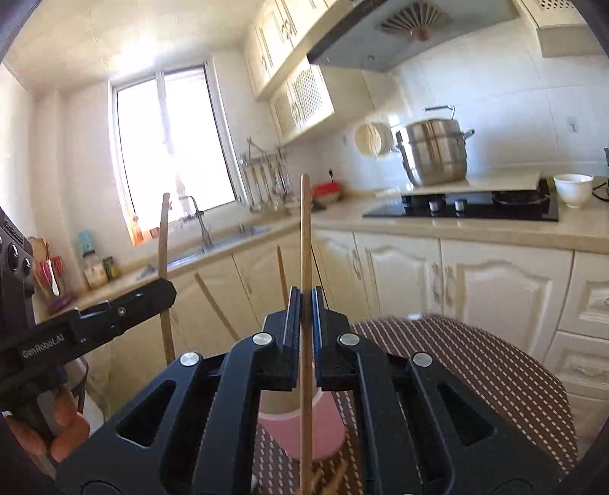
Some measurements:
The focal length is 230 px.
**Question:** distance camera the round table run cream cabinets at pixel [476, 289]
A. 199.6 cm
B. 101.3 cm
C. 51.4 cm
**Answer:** C. 51.4 cm

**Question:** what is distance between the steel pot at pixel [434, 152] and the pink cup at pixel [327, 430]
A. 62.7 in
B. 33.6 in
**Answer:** B. 33.6 in

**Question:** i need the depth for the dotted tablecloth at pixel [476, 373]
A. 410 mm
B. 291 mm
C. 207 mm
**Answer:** C. 207 mm

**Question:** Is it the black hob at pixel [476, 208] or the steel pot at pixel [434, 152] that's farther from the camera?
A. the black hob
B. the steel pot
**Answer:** B. the steel pot

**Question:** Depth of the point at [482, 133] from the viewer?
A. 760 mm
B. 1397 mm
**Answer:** A. 760 mm

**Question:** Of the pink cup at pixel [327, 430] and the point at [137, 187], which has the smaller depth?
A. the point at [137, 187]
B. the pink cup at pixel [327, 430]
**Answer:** B. the pink cup at pixel [327, 430]

